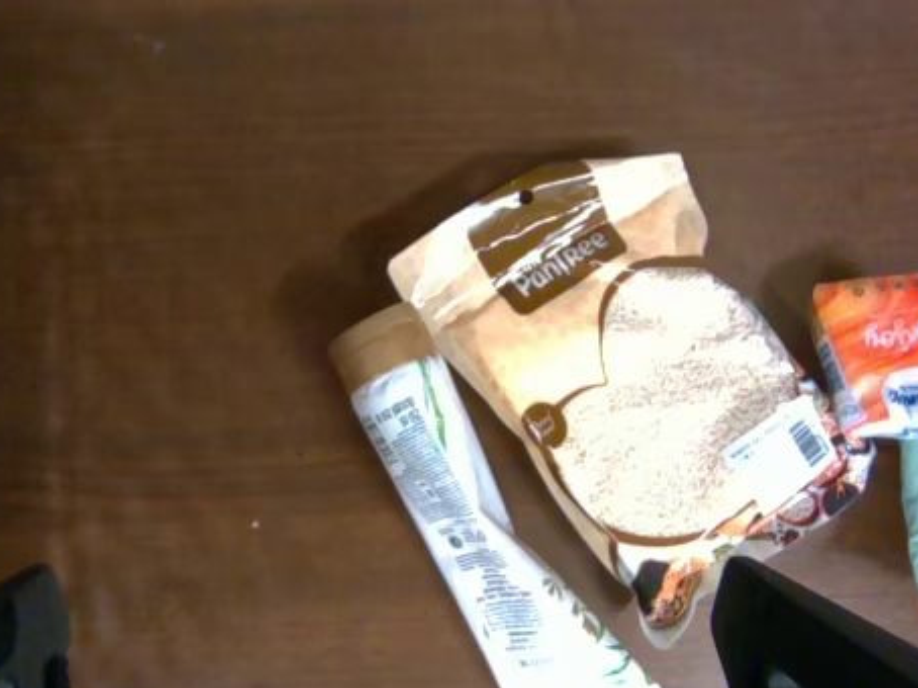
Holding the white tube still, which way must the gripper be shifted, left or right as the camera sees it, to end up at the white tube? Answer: Right
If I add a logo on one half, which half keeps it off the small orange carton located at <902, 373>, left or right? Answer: Left
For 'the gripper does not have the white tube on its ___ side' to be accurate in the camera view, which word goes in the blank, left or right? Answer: Left
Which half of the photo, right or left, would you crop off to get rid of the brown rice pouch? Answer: Right
